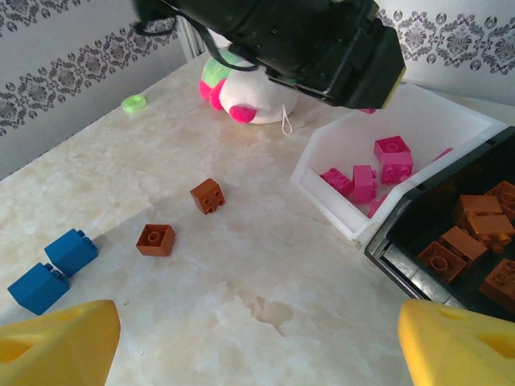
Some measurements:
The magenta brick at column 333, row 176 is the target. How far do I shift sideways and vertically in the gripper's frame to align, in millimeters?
90 right, 69 down
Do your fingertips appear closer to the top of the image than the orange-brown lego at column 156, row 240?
no
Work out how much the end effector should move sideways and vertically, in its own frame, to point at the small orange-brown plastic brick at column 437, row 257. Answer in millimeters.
160 right, 98 down
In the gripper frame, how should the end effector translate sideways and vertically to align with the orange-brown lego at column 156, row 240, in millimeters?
113 left, 127 down
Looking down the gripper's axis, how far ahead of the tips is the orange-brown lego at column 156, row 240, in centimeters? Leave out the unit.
23.0
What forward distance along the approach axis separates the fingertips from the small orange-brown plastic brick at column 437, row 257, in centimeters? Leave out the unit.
15.8
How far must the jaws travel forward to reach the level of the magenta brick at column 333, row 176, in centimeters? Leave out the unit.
27.6
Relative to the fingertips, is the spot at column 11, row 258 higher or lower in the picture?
higher
